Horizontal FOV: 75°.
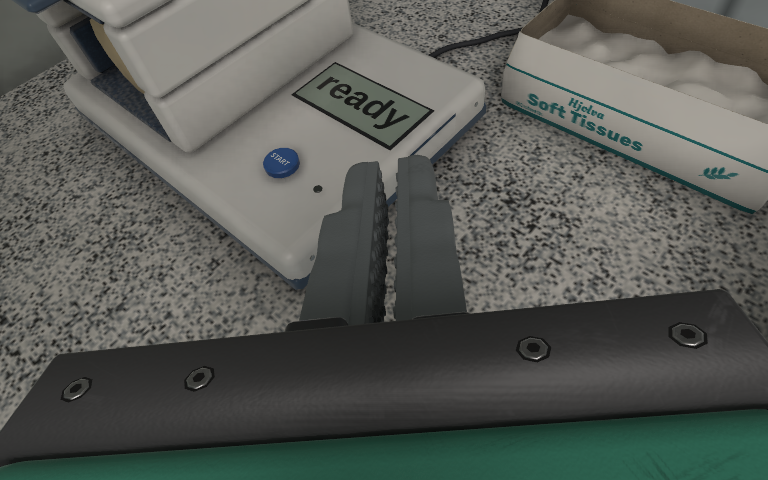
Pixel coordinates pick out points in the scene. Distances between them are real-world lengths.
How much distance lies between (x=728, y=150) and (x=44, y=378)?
0.42m

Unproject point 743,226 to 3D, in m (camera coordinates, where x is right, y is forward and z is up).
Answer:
(0.272, 0.376, 0.010)

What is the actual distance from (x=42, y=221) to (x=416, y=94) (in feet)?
1.16

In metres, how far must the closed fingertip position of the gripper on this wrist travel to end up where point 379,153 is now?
0.23

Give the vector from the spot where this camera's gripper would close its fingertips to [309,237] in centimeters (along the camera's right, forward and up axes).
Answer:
(-5.5, 18.6, -1.6)

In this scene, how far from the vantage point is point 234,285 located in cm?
39.1

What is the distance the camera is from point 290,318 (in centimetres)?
36.9

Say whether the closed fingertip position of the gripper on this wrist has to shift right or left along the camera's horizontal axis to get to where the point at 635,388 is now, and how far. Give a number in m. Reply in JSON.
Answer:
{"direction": "right", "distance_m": 0.029}

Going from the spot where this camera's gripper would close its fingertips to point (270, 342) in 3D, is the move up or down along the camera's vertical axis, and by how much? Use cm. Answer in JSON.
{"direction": "down", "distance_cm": 3.5}

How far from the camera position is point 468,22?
0.56m

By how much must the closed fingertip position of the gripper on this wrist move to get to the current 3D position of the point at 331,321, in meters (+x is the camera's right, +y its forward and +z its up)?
(-0.013, -0.068, -0.034)

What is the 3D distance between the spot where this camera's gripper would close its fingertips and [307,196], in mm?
215

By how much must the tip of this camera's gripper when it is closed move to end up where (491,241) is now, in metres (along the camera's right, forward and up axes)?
(0.081, 0.227, -0.019)

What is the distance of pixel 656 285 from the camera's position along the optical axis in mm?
356

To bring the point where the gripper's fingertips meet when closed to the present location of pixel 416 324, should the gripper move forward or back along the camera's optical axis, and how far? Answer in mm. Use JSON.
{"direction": "back", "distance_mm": 85}

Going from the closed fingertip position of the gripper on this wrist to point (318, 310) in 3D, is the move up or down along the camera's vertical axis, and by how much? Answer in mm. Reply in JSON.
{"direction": "down", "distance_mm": 33}

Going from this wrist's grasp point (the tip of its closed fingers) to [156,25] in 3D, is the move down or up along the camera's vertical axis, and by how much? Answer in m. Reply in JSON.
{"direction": "up", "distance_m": 0.124}

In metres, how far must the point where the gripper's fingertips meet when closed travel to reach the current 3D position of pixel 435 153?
0.27

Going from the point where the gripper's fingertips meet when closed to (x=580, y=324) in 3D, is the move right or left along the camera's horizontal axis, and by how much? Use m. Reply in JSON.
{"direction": "right", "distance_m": 0.026}

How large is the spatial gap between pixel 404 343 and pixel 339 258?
4.5 cm
